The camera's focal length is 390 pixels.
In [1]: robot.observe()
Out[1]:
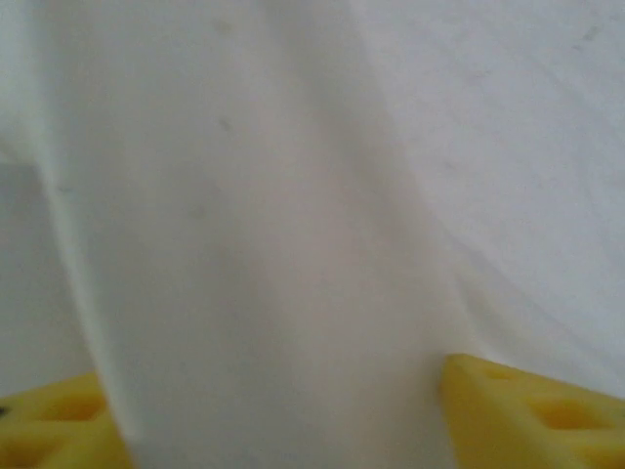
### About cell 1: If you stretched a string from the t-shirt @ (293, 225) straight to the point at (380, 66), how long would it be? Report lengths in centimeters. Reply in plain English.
Around 7.6 centimeters, point to point.

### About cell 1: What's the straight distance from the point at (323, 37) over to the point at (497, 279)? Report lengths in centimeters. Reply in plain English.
I'd say 10.9 centimeters.

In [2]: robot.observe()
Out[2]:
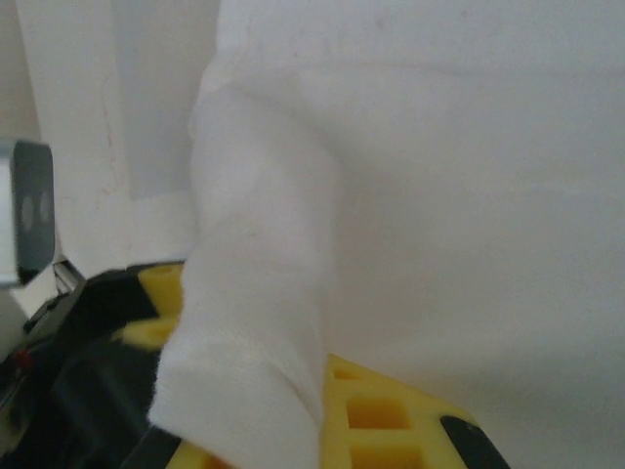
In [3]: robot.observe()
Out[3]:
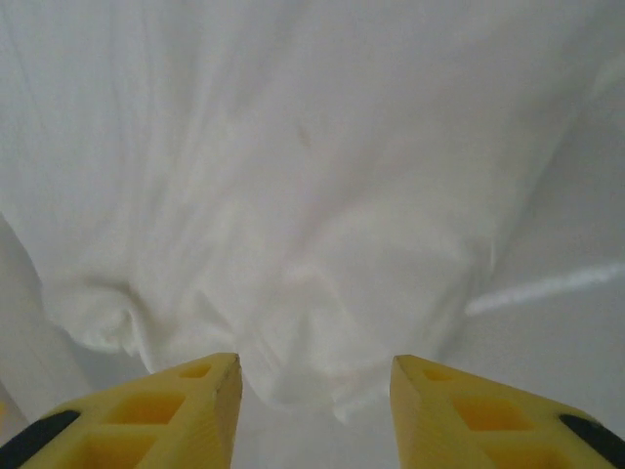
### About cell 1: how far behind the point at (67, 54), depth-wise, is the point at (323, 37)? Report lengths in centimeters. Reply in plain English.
by 3.2 centimeters

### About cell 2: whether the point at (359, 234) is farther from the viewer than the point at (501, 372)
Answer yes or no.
yes

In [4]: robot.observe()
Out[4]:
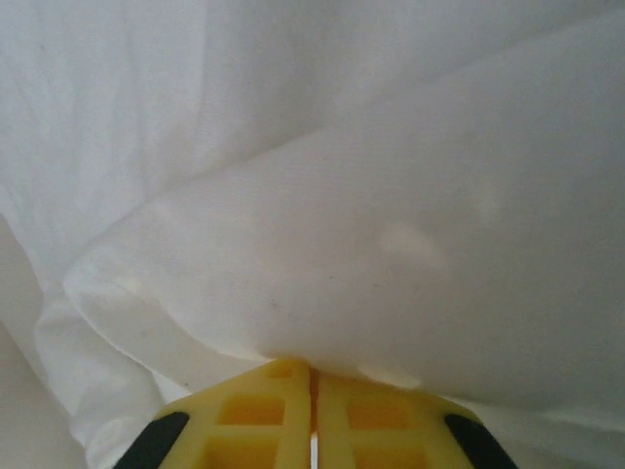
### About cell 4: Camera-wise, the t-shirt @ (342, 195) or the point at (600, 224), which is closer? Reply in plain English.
Going with the point at (600, 224).

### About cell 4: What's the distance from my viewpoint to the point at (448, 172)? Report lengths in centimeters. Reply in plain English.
7.3 centimeters from the camera.

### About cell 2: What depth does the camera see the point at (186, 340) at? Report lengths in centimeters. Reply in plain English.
6.5 centimeters from the camera.

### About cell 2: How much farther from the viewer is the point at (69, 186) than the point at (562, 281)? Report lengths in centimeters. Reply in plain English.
Approximately 30.5 centimeters.

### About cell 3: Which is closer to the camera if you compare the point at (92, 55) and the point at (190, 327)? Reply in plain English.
That's the point at (92, 55).

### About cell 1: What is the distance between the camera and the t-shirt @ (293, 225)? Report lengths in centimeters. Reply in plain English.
The camera is 11.7 centimeters from the t-shirt @ (293, 225).

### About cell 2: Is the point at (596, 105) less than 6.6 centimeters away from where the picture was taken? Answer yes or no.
no

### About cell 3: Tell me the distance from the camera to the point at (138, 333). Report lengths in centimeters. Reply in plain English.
Close to 34.3 centimeters.

